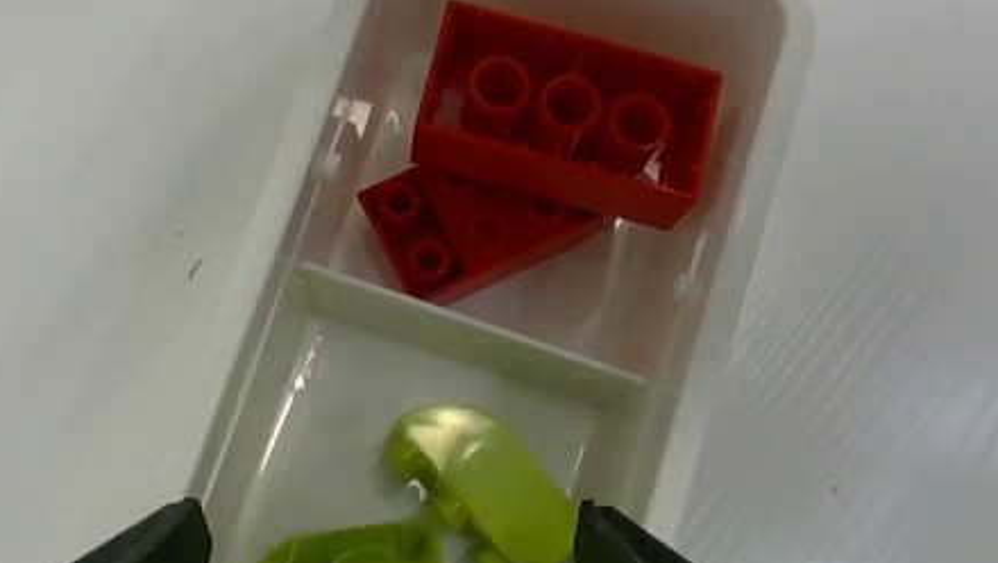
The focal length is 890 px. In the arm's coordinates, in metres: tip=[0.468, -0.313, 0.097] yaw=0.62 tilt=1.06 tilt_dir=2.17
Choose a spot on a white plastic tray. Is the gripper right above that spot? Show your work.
White plastic tray: at (398, 353)
Where the gripper would land: (389, 540)
Gap right in the image ≈ 0.002 m
Gap up in the image ≈ 0.048 m
Image right, in the arm's axes = (cos(yaw), sin(yaw)) = (cos(0.62), sin(0.62)) = (0.814, 0.581)
Image up, in the arm's axes = (-sin(yaw), cos(yaw)) = (-0.581, 0.814)
Move = gap right * image right + gap up * image up = 0.002 * (0.814, 0.581) + 0.048 * (-0.581, 0.814) = (-0.026, 0.040) m
Target = tip + move = (0.468, -0.313) + (-0.026, 0.040) = (0.442, -0.273) m
Distance to move = sqrt((-0.026)^2 + 0.040^2) = 0.048 m
Lined up (within 0.02 m)? 0.048 >= 0.02, so no
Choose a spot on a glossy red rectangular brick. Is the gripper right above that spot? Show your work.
Glossy red rectangular brick: at (538, 110)
Where the gripper would land: (389, 540)
Gap right in the image ≈ 0.033 m
Gap up in the image ≈ 0.092 m
Image right, in the arm's axes = (cos(yaw), sin(yaw)) = (cos(0.62), sin(0.62)) = (0.814, 0.581)
Image up, in the arm's axes = (-sin(yaw), cos(yaw)) = (-0.581, 0.814)
Move = gap right * image right + gap up * image up = 0.033 * (0.814, 0.581) + 0.092 * (-0.581, 0.814) = (-0.027, 0.094) m
Target = tip + move = (0.468, -0.313) + (-0.027, 0.094) = (0.441, -0.219) m
Distance to move = sqrt((-0.027)^2 + 0.094^2) = 0.098 m
Lined up (within 0.02 m)? 0.098 >= 0.02, so no
